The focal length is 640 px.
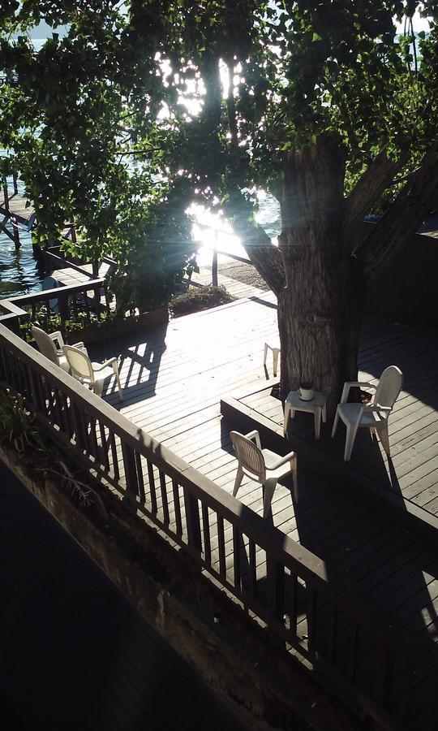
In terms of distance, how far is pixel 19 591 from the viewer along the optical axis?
6180 mm

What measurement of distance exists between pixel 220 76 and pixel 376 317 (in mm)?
4976

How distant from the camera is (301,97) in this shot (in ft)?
13.5

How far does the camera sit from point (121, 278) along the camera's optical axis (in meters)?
5.68

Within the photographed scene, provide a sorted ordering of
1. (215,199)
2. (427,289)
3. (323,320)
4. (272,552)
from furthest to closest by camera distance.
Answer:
(427,289) → (323,320) → (215,199) → (272,552)

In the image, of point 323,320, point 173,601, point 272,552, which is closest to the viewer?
point 272,552

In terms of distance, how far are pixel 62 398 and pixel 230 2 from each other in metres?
3.19

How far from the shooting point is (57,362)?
21.4 feet

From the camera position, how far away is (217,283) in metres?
12.2

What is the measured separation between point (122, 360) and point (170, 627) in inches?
163

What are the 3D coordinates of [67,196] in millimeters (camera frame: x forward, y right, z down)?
(5375, -1264, -1406)

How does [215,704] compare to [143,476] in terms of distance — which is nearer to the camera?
[215,704]

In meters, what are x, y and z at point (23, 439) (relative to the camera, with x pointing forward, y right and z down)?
(5.71, -1.73, 0.66)

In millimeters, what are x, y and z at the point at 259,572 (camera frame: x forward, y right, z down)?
(4523, 288, 1451)

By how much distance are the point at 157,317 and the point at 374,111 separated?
16.1 feet

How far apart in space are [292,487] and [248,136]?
2.90m

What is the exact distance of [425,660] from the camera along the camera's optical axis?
2766 millimetres

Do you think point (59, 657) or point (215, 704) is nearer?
point (215, 704)

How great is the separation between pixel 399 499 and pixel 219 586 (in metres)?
1.72

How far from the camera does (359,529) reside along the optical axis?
502cm

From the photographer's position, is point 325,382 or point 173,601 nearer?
point 173,601

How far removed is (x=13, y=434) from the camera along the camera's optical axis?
5781 mm

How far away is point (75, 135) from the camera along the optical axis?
16.5 ft
